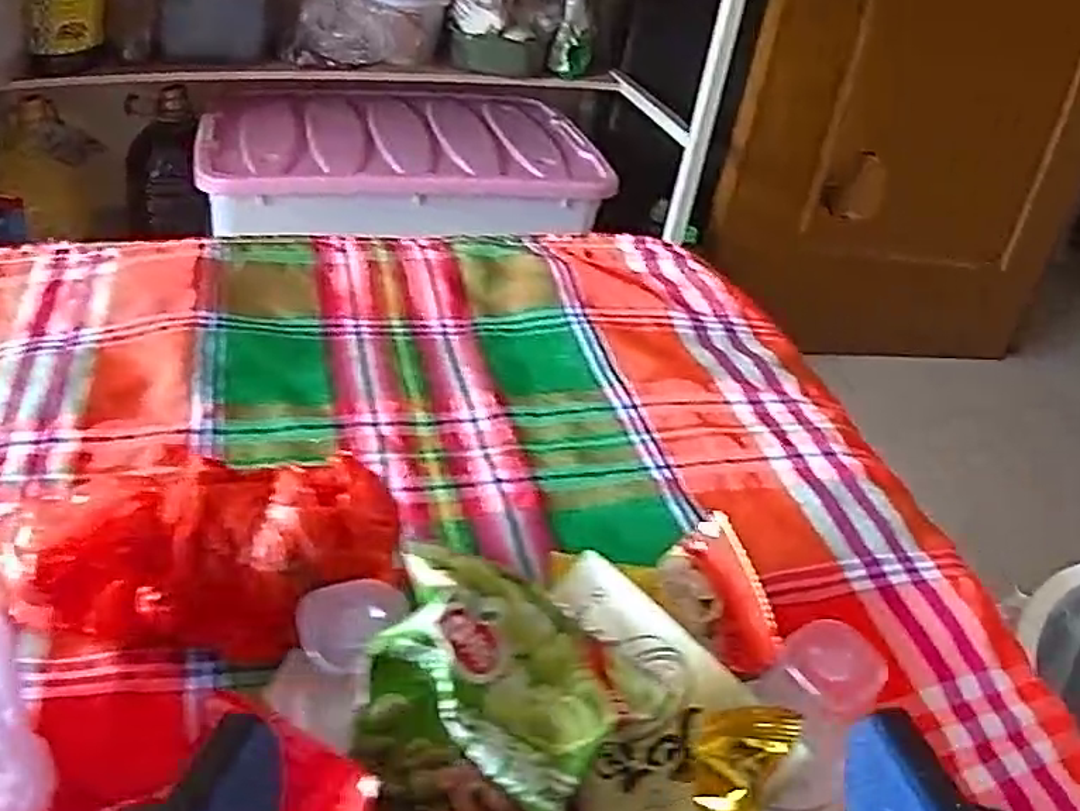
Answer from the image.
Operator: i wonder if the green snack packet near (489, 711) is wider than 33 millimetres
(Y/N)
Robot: Y.
